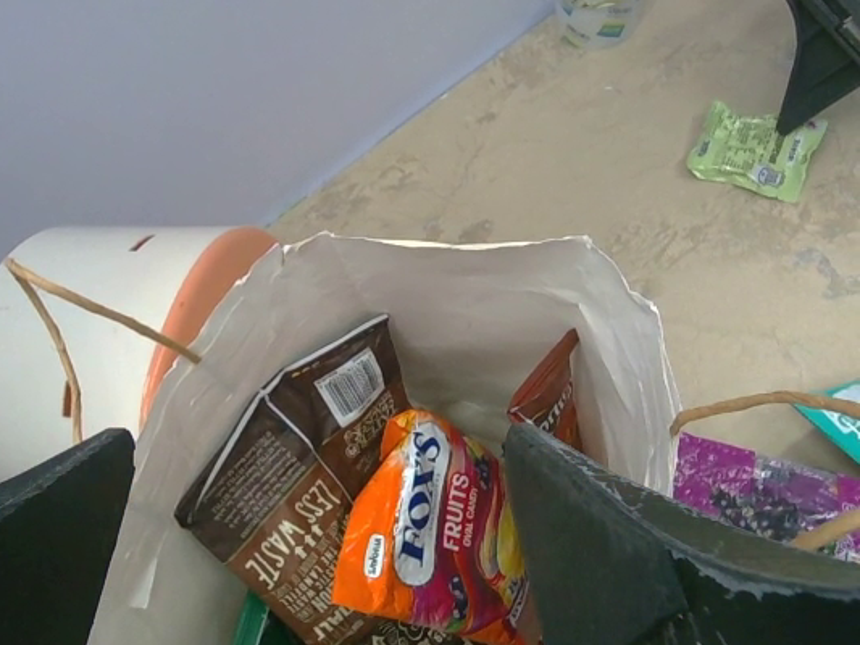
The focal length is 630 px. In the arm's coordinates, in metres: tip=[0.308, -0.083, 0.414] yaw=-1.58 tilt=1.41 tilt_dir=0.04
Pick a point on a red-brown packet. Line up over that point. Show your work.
Red-brown packet: pixel (542, 402)
Spot straight below the gripper: (452, 605)
Offset right in the picture: about 0.063 m
Offset up in the picture: about 0.089 m
Picture right, in the arm's axes = (cos(yaw), sin(yaw)) = (cos(-1.58), sin(-1.58)) = (-0.009, -1.000)
Picture up, in the arm's axes = (-sin(yaw), cos(yaw)) = (1.000, -0.009)
Move = offset right * picture right + offset up * picture up = 0.063 * (-0.009, -1.000) + 0.089 * (1.000, -0.009) = (0.088, -0.064) m
Goal = tip + move = (0.308, -0.083) + (0.088, -0.064) = (0.396, -0.147) m
Length of the move = sqrt(0.088^2 + (-0.064)^2) = 0.109 m
Lined up before moving (within 0.02 m)? 0.109 >= 0.02, so no
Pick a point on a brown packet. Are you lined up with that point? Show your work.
Brown packet: pixel (270, 505)
Spot straight below the gripper: (452, 605)
Offset right in the picture: about -0.087 m
Offset up in the picture: about 0.046 m
Picture right, in the arm's axes = (cos(yaw), sin(yaw)) = (cos(-1.58), sin(-1.58)) = (-0.009, -1.000)
Picture up, in the arm's axes = (-sin(yaw), cos(yaw)) = (1.000, -0.009)
Move = offset right * picture right + offset up * picture up = -0.087 * (-0.009, -1.000) + 0.046 * (1.000, -0.009) = (0.047, 0.087) m
Goal = tip + move = (0.308, -0.083) + (0.047, 0.087) = (0.355, 0.004) m
Length of the move = sqrt(0.047^2 + 0.087^2) = 0.099 m
Lined up (within 0.02 m)? 0.099 >= 0.02, so no
